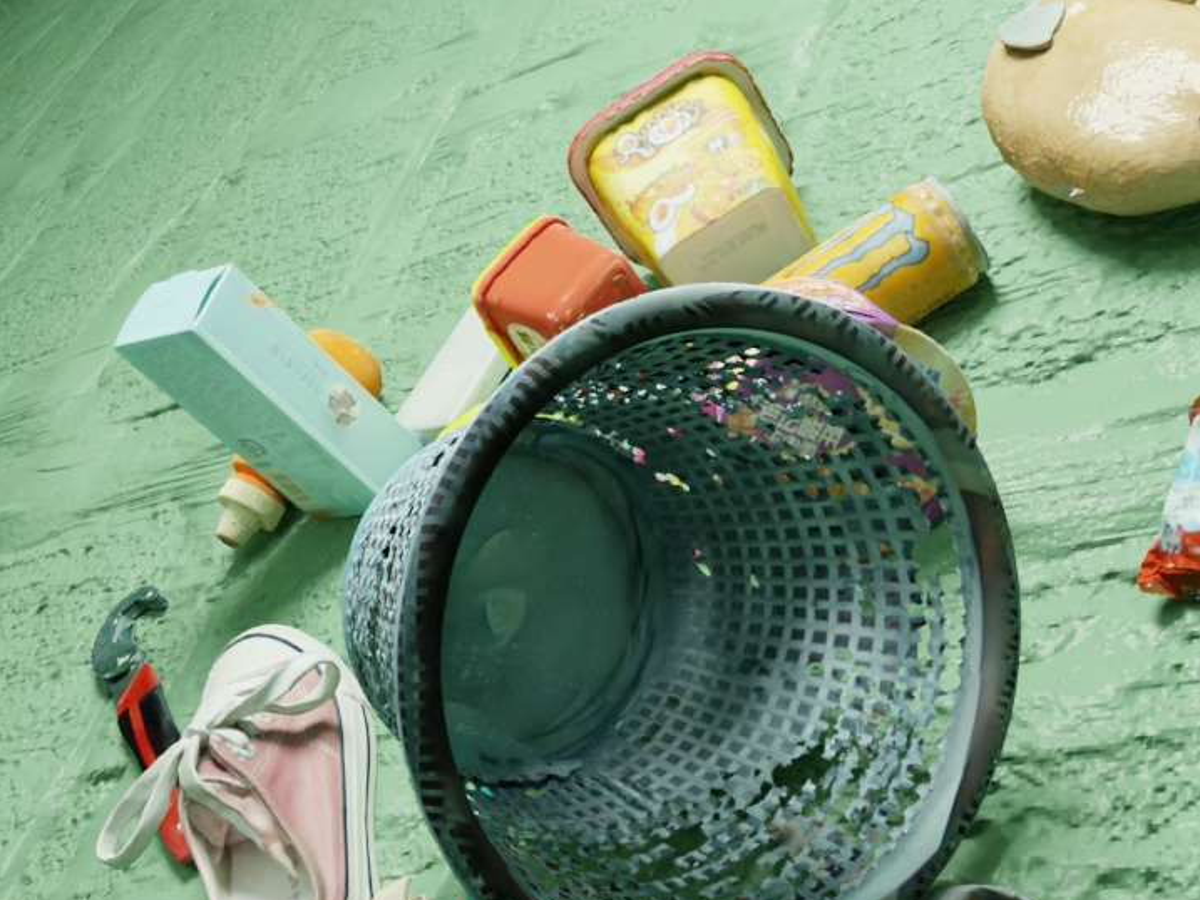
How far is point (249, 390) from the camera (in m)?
0.85
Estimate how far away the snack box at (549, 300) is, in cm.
85.4
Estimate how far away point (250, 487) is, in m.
0.94
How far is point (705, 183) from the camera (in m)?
0.79
